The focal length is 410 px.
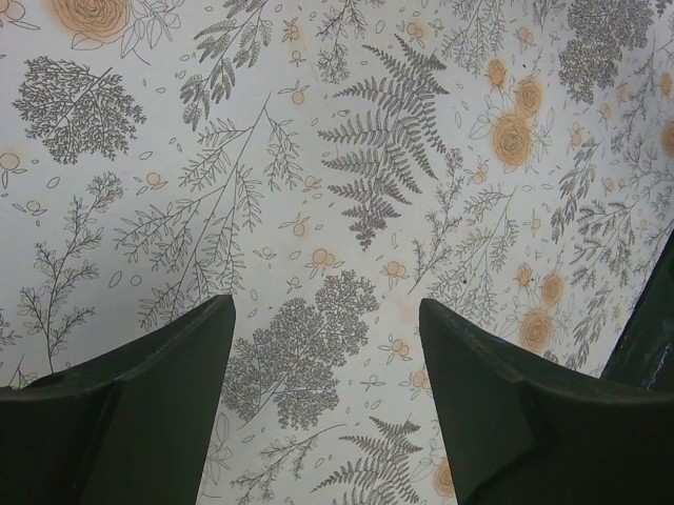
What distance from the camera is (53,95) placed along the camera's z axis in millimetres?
225

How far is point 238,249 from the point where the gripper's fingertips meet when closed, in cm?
13.5

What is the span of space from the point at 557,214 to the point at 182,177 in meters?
0.321

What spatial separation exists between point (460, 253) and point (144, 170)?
0.788 ft

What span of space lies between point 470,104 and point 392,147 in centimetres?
8.1

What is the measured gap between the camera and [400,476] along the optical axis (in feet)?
1.092

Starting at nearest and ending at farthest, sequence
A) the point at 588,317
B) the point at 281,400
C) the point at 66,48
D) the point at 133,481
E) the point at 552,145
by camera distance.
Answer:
1. the point at 133,481
2. the point at 66,48
3. the point at 281,400
4. the point at 552,145
5. the point at 588,317

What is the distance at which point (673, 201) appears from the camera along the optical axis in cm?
43.5

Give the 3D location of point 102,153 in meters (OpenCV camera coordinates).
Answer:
(-0.131, -0.060, 0.236)

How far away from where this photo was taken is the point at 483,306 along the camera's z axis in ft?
1.147

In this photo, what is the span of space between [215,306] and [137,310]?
0.145 metres

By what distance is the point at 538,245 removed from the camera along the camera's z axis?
1.206 feet

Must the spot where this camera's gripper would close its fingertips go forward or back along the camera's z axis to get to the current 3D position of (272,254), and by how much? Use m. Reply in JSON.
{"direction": "forward", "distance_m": 0.129}

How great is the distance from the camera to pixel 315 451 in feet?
0.992

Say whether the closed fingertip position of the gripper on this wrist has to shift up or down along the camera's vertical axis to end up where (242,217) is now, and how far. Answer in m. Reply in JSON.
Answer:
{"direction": "up", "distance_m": 0.043}

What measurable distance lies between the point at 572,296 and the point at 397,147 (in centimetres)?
23.1

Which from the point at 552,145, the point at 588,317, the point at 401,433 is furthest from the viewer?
the point at 588,317

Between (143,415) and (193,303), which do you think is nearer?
(143,415)

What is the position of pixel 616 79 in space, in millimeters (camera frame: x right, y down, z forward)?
(274, -168, 388)

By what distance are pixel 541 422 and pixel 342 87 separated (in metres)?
0.266

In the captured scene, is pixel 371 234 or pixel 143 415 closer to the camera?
pixel 143 415

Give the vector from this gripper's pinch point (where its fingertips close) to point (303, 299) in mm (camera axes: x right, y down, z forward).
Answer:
(-16, 12, 140)

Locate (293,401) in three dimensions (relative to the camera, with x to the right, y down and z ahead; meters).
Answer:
(-0.025, 0.103, 0.293)

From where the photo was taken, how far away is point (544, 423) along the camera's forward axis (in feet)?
0.207

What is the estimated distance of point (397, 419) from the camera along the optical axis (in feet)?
1.072

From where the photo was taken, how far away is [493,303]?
1.159 ft

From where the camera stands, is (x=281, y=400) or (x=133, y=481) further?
(x=281, y=400)
